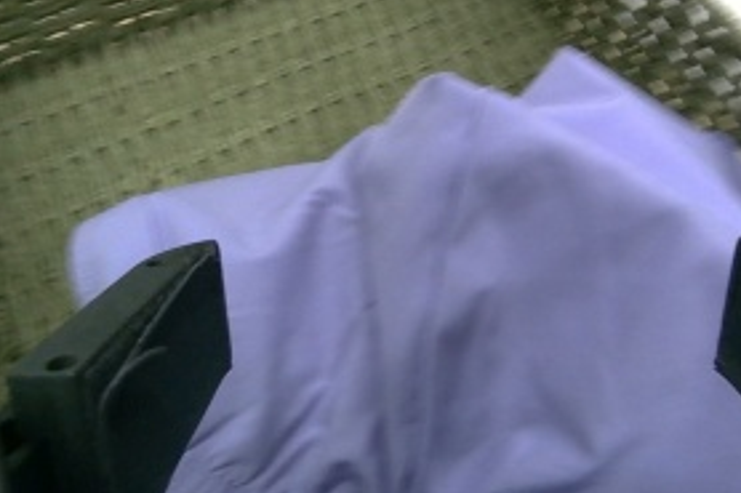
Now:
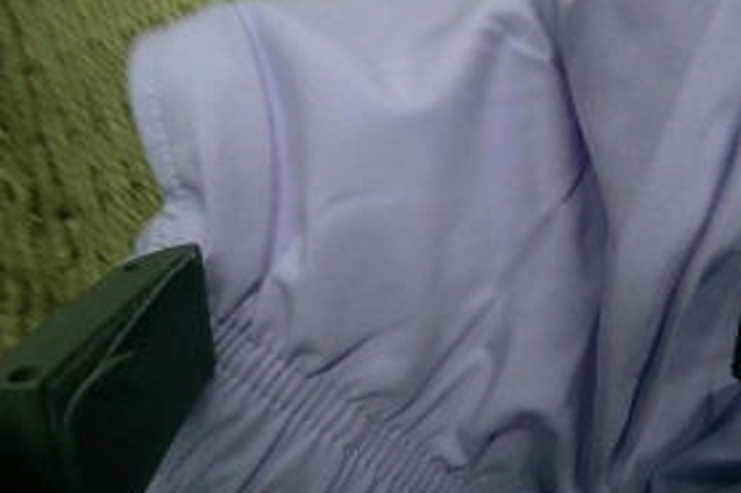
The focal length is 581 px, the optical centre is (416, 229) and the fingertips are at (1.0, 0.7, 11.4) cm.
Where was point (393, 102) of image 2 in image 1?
[246, 250]
